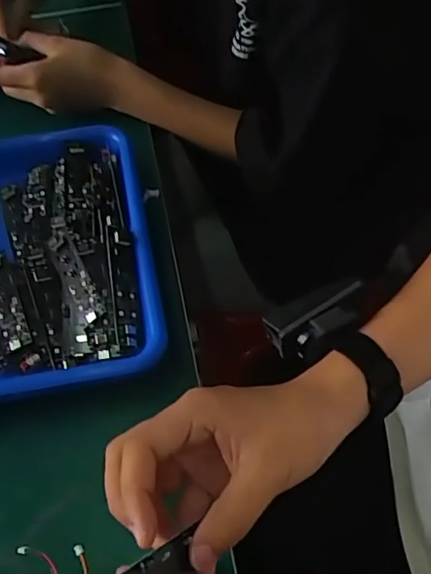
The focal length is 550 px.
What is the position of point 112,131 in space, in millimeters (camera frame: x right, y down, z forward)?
(-93, -139, 517)

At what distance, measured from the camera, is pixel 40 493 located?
0.374 m

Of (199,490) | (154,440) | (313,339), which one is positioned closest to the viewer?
(154,440)

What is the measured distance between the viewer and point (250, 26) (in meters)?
0.499

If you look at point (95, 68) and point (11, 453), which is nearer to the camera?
point (11, 453)

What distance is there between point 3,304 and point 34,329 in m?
0.032

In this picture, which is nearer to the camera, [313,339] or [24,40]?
[313,339]

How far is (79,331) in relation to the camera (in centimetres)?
41.8

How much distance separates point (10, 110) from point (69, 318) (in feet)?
0.973

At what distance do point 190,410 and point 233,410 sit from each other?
24 millimetres

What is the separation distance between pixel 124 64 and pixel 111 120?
5.9 centimetres

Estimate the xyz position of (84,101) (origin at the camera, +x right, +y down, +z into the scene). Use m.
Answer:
(-0.129, -0.180, 0.563)

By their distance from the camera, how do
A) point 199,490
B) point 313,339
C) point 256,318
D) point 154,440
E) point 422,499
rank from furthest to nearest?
point 256,318, point 422,499, point 313,339, point 199,490, point 154,440

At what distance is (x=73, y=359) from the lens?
413mm

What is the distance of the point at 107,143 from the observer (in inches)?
20.20

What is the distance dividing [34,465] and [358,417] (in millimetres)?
229

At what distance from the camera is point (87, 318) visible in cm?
41.5

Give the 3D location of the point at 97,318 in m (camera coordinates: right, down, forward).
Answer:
(-0.089, 0.024, 0.414)

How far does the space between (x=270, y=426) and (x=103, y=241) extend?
228 mm

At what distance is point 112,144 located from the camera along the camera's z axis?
1.680 feet

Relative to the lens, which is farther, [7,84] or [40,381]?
[7,84]

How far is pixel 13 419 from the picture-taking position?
40.8 centimetres

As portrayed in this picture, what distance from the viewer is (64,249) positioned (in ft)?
1.473
